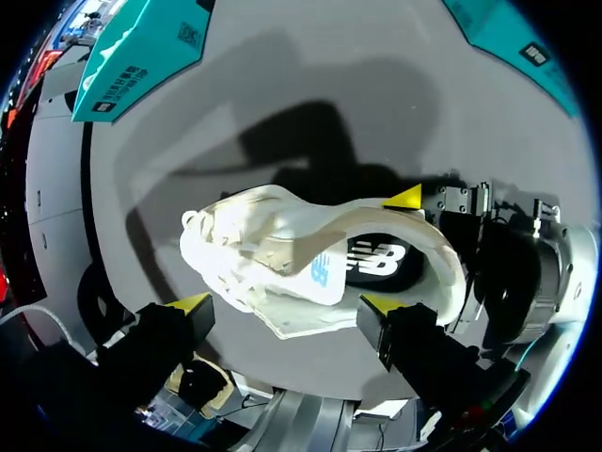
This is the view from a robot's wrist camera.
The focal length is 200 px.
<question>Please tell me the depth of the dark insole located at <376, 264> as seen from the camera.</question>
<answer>15.9 cm</answer>
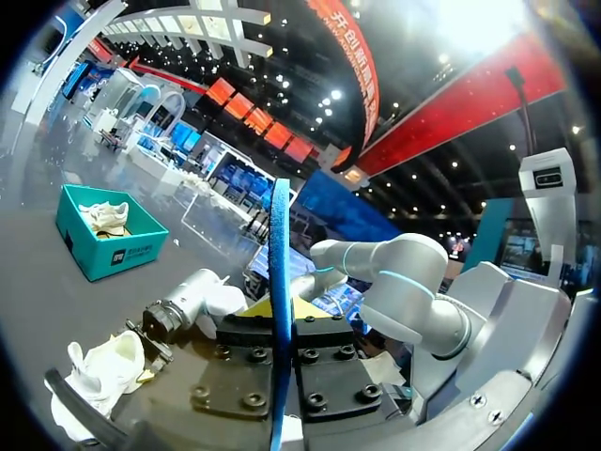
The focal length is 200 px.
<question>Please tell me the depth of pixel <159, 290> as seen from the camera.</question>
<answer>53.2 cm</answer>
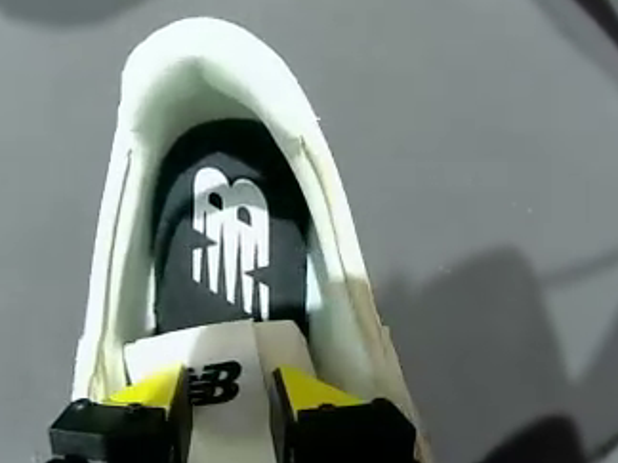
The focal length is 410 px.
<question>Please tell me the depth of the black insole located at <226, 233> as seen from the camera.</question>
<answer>15.4 cm</answer>
